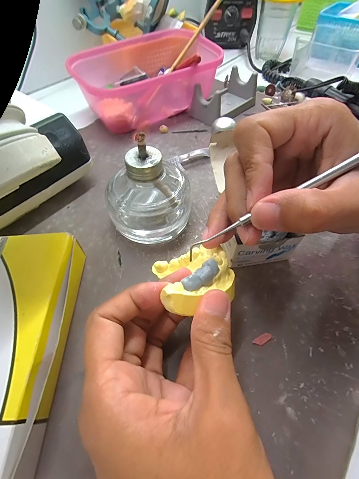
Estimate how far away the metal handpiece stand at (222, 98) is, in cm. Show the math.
Endpoints: (188, 113), (257, 77)
Actual span ≈ 11.2 cm
Apparent span = √((257 − 188)² + (113 − 77)²) = 78 px
Focal length ≈ 230 px
Depth = focal length × actual span ÷ apparent span = 230 × 11.2 ÷ 78 = 33.0 cm
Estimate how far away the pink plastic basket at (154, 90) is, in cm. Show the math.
Endpoints: (80, 89), (223, 51)
Actual span ≈ 21.3 cm
Apparent span = √((223 − 80)² + (89 − 51)²) = 148 px
Depth = focal length × actual span ÷ apparent span = 230 × 21.3 ÷ 148 = 33.1 cm
